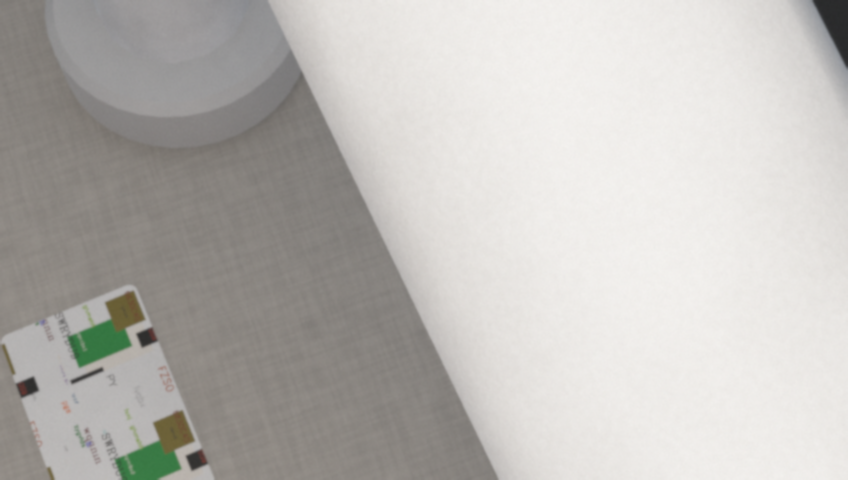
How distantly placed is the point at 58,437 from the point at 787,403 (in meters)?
0.449

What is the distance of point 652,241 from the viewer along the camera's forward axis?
161 millimetres

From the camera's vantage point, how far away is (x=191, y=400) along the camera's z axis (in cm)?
57.7

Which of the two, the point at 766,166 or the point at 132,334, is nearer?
the point at 766,166

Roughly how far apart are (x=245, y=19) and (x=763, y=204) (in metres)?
0.455

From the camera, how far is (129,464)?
0.567 m

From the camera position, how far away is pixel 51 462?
567mm

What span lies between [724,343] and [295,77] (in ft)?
1.550

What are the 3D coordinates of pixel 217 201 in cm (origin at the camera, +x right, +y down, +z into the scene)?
(-8.0, -1.5, 60.7)

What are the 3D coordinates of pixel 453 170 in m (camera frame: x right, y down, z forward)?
(0.003, -0.008, 0.169)

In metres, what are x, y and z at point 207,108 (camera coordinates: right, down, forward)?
(-0.081, -0.049, 0.586)

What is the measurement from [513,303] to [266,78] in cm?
43.5

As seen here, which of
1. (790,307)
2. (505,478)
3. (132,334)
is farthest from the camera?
(132,334)

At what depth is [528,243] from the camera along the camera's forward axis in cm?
16.5

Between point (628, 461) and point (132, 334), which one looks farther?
point (132, 334)

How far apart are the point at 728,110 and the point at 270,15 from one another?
45.0 centimetres

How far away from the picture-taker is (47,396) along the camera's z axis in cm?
57.6

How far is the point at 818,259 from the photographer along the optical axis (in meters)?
0.162

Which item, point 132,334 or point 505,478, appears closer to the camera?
point 505,478

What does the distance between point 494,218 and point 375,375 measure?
16.44 inches

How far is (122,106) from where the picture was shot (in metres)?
0.586

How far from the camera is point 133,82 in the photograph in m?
0.587

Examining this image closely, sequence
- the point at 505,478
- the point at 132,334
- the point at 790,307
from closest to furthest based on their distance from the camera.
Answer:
the point at 790,307, the point at 505,478, the point at 132,334
